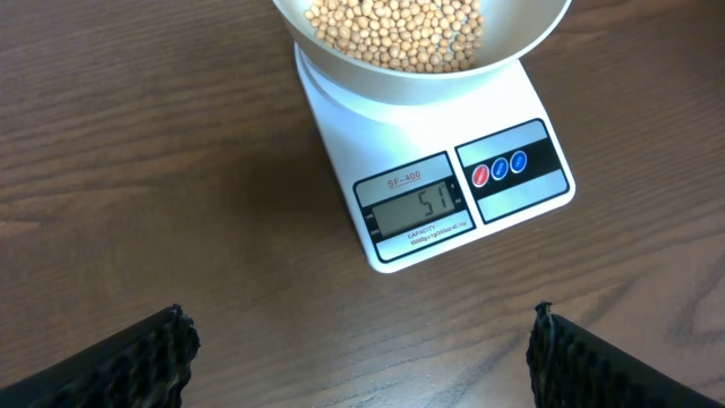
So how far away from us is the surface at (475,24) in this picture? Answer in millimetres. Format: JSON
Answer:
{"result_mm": 243}
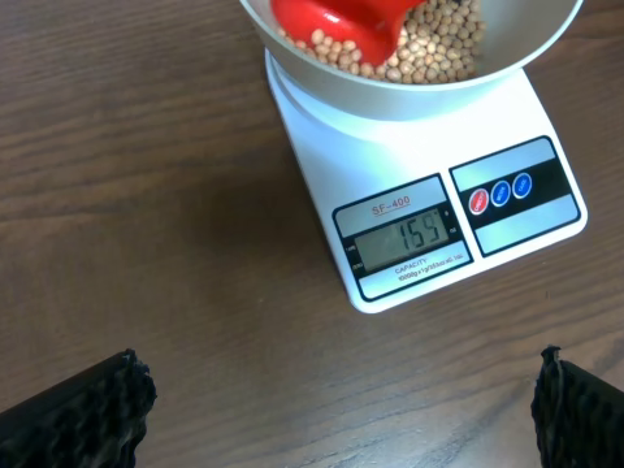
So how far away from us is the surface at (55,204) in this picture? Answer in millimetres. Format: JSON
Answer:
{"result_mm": 265}
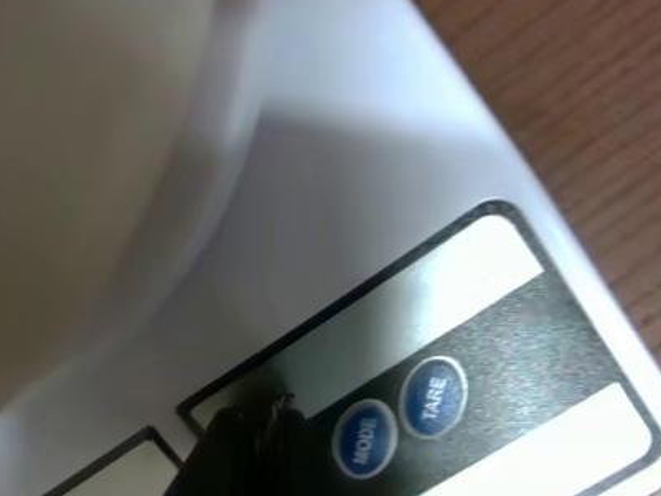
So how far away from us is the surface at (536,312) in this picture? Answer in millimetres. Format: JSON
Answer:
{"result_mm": 94}
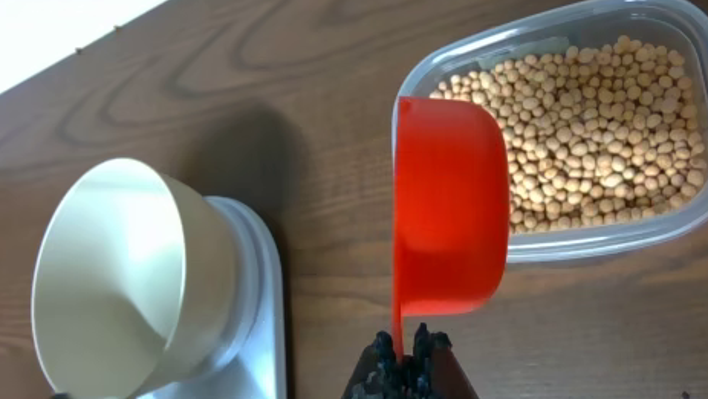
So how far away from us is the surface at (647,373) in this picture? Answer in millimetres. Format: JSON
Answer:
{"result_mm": 249}
